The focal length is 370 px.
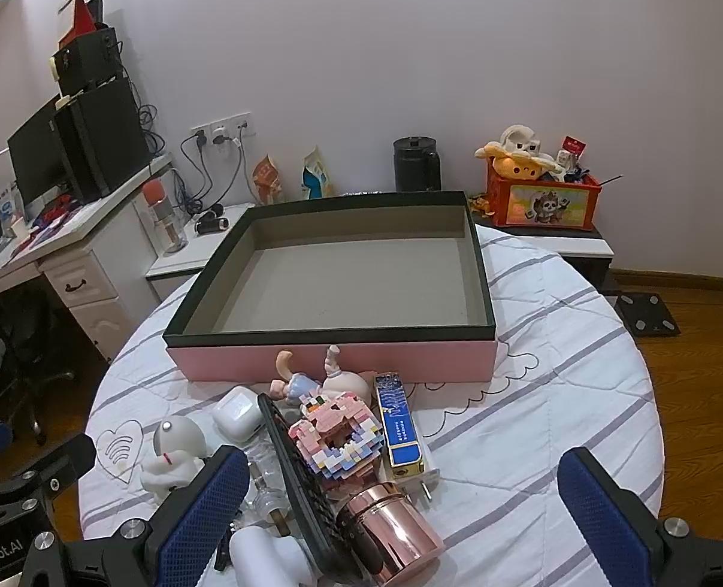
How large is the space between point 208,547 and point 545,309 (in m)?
0.338

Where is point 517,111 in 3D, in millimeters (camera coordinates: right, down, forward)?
(479, -610, 1022)

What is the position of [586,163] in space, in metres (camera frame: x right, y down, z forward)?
(0.772, -0.492, 1.079)

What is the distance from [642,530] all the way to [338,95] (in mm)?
1241

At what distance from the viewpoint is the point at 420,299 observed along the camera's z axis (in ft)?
1.181

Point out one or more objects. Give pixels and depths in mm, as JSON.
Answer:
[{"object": "pink box", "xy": [448, 362], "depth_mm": 267}, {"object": "orange toy crate", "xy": [540, 199], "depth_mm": 965}, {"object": "black jar", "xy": [417, 163], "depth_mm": 1040}]

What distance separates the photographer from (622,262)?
51.13 inches

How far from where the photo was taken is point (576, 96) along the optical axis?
0.940m

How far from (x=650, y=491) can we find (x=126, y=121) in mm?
1510

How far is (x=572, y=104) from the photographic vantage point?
961 mm

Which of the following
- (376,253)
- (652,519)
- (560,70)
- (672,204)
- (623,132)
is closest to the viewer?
(652,519)

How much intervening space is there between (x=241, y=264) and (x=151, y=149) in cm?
113.4

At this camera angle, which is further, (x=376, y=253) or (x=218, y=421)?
(x=376, y=253)

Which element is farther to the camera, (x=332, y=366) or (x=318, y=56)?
(x=318, y=56)

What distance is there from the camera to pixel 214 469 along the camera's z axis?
89mm

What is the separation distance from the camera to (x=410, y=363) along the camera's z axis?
0.896 ft

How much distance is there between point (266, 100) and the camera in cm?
109.1

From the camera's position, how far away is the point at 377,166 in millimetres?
1211
